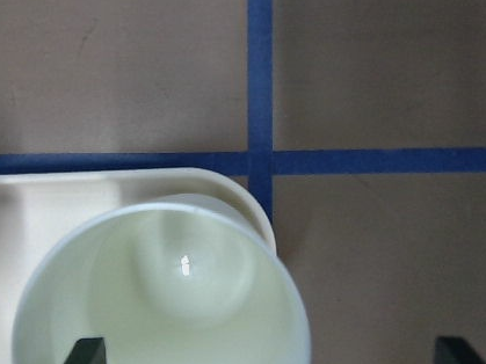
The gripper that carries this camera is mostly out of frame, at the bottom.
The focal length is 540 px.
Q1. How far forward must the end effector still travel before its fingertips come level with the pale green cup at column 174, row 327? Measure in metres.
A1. About 0.060 m.

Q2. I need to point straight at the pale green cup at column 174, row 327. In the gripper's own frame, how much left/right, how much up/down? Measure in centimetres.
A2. 3.7 cm to the left, then 2.0 cm down.

